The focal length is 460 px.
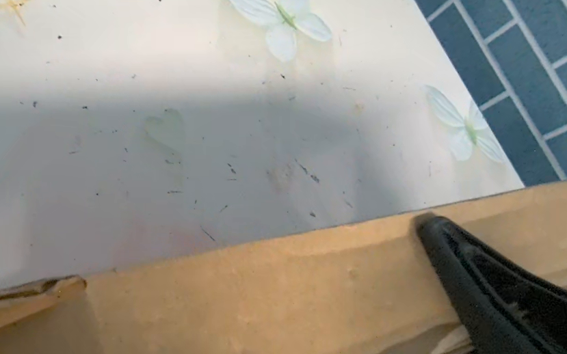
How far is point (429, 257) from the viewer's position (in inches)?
7.05

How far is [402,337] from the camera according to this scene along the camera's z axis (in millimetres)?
154

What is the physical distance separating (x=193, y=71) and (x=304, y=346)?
28.6 centimetres

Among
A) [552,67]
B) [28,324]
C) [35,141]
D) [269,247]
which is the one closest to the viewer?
[28,324]

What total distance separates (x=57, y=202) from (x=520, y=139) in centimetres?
57.5

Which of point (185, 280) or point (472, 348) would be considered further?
point (472, 348)

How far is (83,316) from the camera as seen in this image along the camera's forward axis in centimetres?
10.1

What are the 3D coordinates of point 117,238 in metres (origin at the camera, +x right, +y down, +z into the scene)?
(-0.108, 0.038, 0.283)

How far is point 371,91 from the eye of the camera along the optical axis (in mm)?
506

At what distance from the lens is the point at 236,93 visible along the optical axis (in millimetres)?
397

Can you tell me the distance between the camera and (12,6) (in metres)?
0.301

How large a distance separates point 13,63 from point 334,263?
256 mm

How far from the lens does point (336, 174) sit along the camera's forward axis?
1.411 feet

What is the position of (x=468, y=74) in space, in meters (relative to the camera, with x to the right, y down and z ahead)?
(0.217, -0.113, 0.684)

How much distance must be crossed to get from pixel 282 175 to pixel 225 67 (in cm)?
9.7

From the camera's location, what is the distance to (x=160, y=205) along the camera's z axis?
12.27 inches

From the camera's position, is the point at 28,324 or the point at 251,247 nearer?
the point at 28,324

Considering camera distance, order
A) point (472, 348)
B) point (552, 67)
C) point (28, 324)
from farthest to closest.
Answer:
point (552, 67), point (472, 348), point (28, 324)

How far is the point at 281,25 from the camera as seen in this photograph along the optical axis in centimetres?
46.4

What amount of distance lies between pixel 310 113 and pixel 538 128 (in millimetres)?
336

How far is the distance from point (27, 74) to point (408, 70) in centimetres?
40.1

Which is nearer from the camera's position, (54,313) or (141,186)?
(54,313)

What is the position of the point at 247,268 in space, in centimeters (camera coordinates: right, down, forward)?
(-1.1, 2.5, 13.4)
